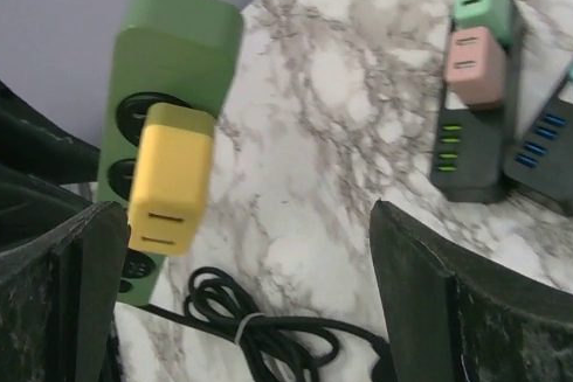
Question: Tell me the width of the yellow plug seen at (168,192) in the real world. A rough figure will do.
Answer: 3 centimetres

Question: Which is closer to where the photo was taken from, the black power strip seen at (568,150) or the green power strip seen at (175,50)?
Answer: the green power strip

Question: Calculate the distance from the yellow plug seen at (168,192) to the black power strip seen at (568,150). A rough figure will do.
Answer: 26 centimetres

